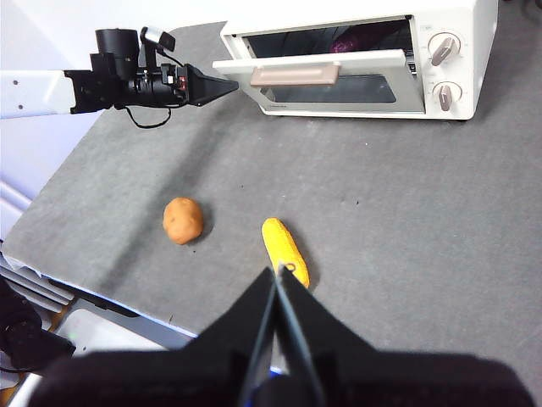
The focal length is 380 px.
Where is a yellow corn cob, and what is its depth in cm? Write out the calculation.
Location: (281, 246)
Edge pixels: (271, 261), (296, 248)
Apparent span = √((296 − 271)² + (261 − 248)²) = 28 px
True span ≈ 3.9 cm
Distance from the camera = focal length × true span ÷ apparent span = 380 × 3.9 ÷ 28 = 52.9 cm
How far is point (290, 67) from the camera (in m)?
0.545
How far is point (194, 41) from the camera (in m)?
1.062
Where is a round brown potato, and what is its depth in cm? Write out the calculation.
Location: (183, 218)
Edge pixels: (182, 197), (182, 243)
Apparent span = 243 − 197 = 46 px
True span ≈ 7.8 cm
Distance from the camera = focal length × true span ÷ apparent span = 380 × 7.8 ÷ 46 = 64.4 cm
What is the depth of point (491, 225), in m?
0.477
